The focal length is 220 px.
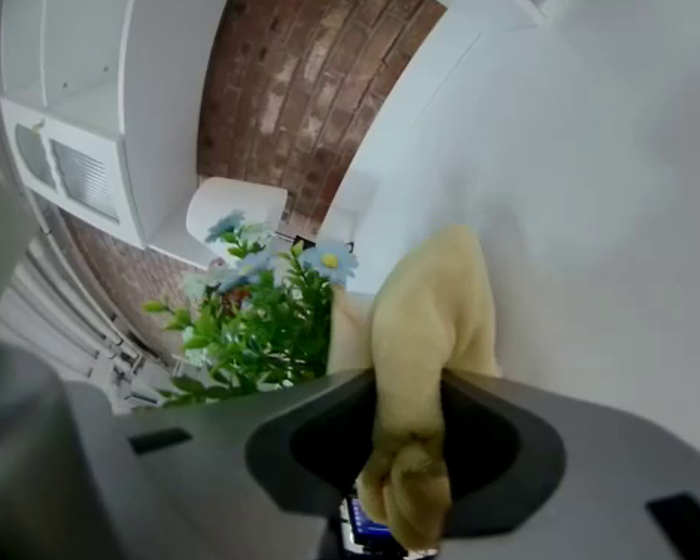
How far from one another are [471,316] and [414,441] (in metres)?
0.07

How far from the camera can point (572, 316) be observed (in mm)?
78

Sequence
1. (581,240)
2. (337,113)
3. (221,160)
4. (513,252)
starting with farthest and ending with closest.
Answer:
1. (221,160)
2. (337,113)
3. (513,252)
4. (581,240)

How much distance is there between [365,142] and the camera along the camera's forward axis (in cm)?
47.5

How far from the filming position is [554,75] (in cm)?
9.4

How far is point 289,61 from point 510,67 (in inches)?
19.71

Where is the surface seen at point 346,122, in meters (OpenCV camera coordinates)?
(-0.027, -0.404, 0.512)

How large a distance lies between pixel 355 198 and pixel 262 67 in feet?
1.38

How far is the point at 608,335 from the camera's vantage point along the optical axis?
5.9 centimetres

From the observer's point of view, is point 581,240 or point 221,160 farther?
point 221,160

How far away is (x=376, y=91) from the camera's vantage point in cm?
43.6

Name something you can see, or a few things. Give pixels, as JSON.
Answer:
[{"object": "yellow cloth", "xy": [435, 313]}]

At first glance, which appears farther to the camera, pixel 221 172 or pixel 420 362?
pixel 221 172

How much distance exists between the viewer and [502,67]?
16.3 centimetres

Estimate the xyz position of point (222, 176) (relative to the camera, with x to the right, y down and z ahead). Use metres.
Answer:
(-0.437, -0.328, 0.688)

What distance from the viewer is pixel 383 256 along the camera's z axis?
0.34m

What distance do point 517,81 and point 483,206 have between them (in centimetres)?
15.8

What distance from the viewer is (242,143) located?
0.59 meters
